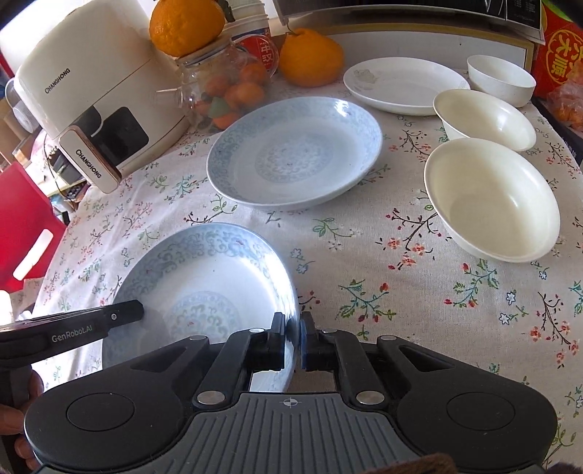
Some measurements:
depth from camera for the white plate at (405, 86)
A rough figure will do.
It's roughly 313 millimeters from the lens.
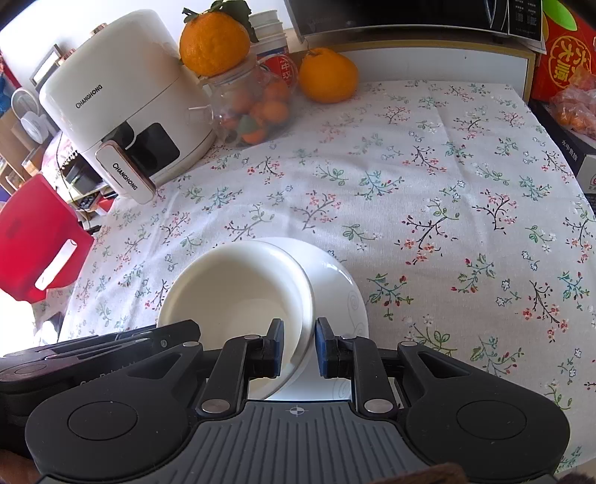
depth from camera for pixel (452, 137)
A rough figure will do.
It's roughly 302 millimeters from the lens.
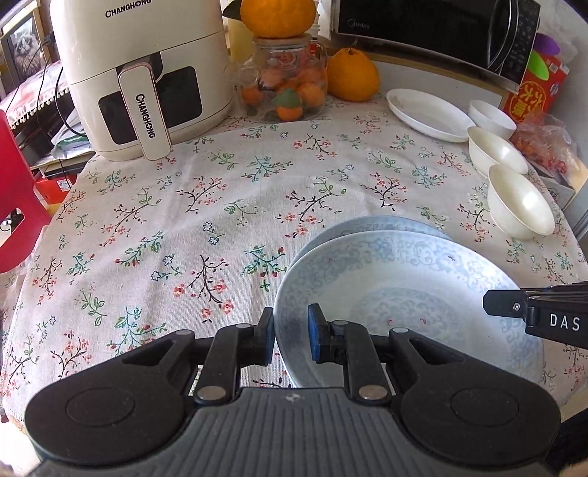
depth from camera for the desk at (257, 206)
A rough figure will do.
It's roughly 260 millimeters from the lens.
